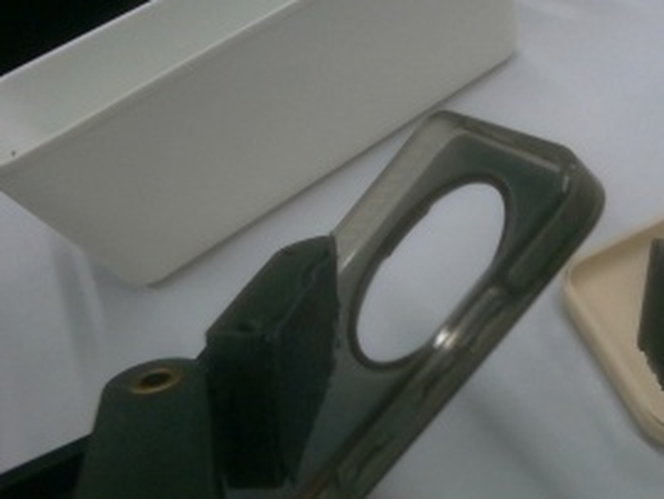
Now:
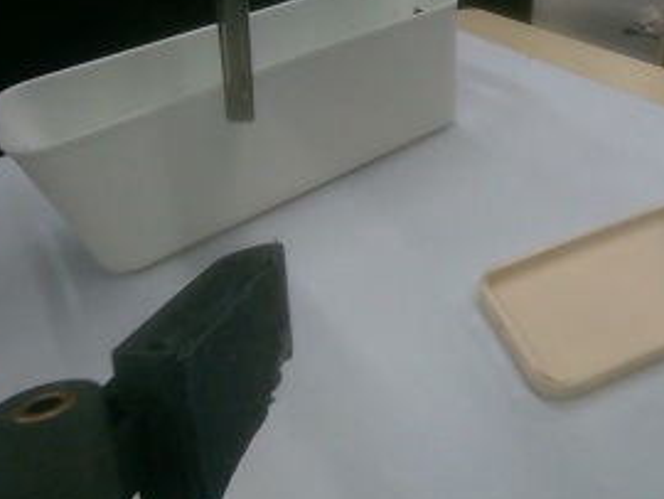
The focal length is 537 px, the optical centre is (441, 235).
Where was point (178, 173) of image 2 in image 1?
[180, 167]
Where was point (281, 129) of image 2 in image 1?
[296, 95]
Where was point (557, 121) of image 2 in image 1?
[650, 37]
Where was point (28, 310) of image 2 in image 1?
[55, 334]
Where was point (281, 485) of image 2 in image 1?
out of view
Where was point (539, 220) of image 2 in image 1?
[636, 179]
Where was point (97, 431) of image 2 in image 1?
on the gripper
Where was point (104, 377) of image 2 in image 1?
hidden
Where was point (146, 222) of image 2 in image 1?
[156, 228]
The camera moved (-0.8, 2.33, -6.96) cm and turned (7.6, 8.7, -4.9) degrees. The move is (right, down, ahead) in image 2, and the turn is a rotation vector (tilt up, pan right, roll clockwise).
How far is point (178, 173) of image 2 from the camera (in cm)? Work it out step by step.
Match in image 1: (180, 167)
Lens distortion: small
With the camera's turn undone = (180, 167) rotated by (-7.6, -8.7, 4.9) degrees = (79, 208)
Shift in x = 79 - 178 = -99 px
Pixels from centre = 79 - 441 = -362 px
Depth = (focal length × move right - pixels from centre × move ahead) / shift = (537 × (-0.8) - (-362) × (-6.96)) / (-99) = (-429.6 - 2519.52) / (-99) = -2949.12 / (-99) = 29.8 cm
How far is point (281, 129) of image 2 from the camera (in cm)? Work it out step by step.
Match in image 1: (296, 95)
Lens distortion: small
With the camera's turn undone = (296, 95) rotated by (-7.6, -8.7, 4.9) degrees = (220, 148)
Shift in x = 220 - 281 = -61 px
Pixels from centre = 220 - 441 = -221 px
Depth = (focal length × move right - pixels from centre × move ahead) / shift = (537 × (-0.8) - (-221) × (-6.96)) / (-61) = (-429.6 - 1538.16) / (-61) = -1967.76 / (-61) = 32.3 cm
